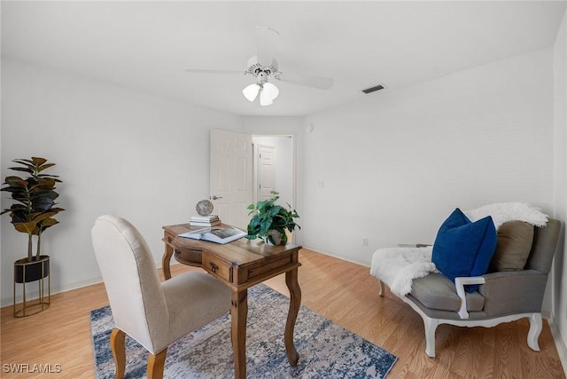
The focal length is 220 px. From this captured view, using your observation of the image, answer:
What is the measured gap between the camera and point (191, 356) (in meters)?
1.58

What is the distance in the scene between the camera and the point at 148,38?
6.13 ft

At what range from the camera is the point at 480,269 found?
160 cm

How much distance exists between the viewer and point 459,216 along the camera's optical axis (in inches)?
74.5

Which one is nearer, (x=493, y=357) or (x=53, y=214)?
(x=493, y=357)

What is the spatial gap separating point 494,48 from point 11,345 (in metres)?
4.63

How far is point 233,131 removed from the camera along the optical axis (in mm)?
3959

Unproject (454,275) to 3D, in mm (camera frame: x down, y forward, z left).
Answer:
(637, 1658, -1263)

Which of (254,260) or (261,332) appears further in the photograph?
(261,332)

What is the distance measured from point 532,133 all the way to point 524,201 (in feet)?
2.05

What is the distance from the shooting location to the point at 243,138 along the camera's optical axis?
13.2 feet

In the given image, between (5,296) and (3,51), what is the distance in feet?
7.58

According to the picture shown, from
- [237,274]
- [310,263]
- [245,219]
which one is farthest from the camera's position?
[245,219]

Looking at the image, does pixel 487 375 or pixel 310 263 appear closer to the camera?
pixel 487 375

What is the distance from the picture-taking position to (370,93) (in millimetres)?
3072

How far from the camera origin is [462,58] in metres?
2.16

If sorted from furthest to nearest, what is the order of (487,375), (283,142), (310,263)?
(283,142)
(310,263)
(487,375)

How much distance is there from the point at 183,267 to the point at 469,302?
10.5ft

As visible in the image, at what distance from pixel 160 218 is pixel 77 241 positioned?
89 centimetres

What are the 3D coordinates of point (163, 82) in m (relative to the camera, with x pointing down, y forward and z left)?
(-1.29, 2.69, 1.44)

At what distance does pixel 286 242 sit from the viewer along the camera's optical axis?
60.4 inches

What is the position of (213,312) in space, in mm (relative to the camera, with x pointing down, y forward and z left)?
(750, 1363, 429)

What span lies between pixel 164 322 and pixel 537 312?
8.18 ft
